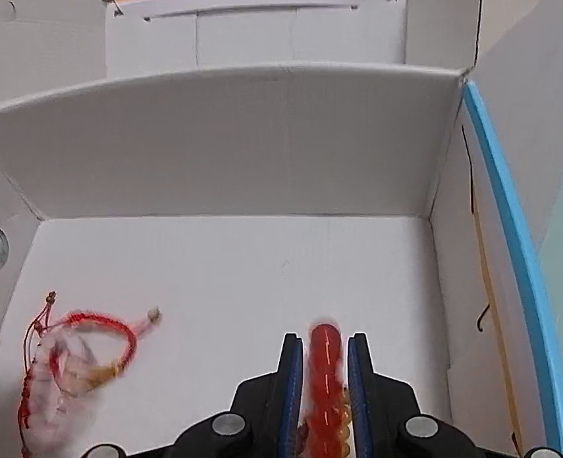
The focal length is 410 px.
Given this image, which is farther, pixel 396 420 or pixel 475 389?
pixel 475 389

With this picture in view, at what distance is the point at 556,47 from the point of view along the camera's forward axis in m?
0.479

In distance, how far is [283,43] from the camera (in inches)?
15.83

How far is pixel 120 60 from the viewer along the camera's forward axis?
1.395ft

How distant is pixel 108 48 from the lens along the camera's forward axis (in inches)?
16.60

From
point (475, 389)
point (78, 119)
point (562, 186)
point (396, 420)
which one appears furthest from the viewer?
point (562, 186)

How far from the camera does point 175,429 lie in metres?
0.209

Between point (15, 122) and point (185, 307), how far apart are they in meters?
0.178

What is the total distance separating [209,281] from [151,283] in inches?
1.69

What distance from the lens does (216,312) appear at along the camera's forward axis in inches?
9.94

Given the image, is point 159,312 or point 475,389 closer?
point 475,389

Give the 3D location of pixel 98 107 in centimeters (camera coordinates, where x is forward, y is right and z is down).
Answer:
(22.5, -11.4, -7.5)

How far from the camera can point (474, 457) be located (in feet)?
0.195

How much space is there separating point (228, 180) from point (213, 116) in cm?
5.3

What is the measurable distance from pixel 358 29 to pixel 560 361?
0.383 meters

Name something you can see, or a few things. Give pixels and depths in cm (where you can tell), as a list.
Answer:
- open white cardboard box (219,135): 23.8 cm
- blurred red cord bracelet (99,326)

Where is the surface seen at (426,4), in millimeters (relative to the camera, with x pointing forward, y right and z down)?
(289, 116, -192)

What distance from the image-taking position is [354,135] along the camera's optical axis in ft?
0.750
